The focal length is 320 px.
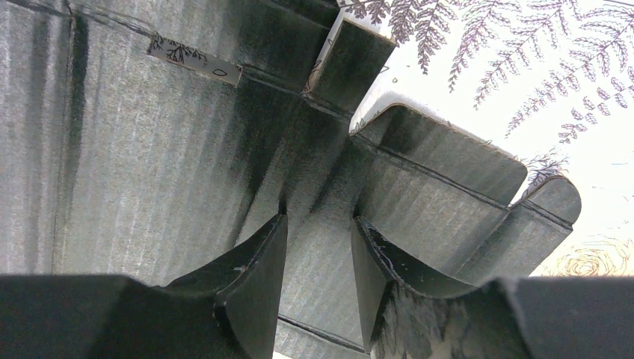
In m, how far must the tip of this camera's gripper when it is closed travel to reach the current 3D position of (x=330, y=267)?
0.03

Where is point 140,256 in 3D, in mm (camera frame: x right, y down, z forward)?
(-97, 39, 173)

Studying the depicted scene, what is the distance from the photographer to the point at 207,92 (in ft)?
0.43

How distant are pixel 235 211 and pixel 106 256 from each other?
0.08 metres

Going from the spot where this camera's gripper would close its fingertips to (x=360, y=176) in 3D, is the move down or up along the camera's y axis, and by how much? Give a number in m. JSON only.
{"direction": "up", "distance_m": 0.021}

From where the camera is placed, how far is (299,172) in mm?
143

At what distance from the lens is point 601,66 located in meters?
0.12

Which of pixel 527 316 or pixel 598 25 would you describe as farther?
pixel 598 25

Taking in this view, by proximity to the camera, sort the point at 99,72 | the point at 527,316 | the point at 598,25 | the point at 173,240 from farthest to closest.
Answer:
the point at 173,240
the point at 99,72
the point at 598,25
the point at 527,316

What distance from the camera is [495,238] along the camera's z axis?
150mm

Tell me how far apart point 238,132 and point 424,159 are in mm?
80

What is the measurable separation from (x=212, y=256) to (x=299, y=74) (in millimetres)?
103

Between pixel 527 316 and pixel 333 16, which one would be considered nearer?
pixel 527 316

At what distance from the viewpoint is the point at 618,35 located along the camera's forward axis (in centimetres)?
11.2

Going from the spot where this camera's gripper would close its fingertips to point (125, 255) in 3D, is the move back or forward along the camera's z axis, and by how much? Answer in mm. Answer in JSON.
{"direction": "forward", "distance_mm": 25}

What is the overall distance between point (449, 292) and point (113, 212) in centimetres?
16.2

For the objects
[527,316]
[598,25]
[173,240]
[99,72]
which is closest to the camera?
[527,316]

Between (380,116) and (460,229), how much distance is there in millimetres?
66

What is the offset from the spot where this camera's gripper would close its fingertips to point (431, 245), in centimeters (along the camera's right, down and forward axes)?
(5.4, 1.2, 0.6)

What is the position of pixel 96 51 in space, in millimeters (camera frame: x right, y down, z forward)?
(-89, -53, 128)

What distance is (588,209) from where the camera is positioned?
14.1 centimetres

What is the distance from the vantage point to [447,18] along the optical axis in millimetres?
114

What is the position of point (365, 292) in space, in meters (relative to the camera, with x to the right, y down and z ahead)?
(0.014, 0.034, 0.102)

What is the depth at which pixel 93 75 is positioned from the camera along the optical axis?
0.13m

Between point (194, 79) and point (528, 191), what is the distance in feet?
0.49

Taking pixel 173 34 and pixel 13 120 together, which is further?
pixel 13 120

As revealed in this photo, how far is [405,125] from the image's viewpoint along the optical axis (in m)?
0.13
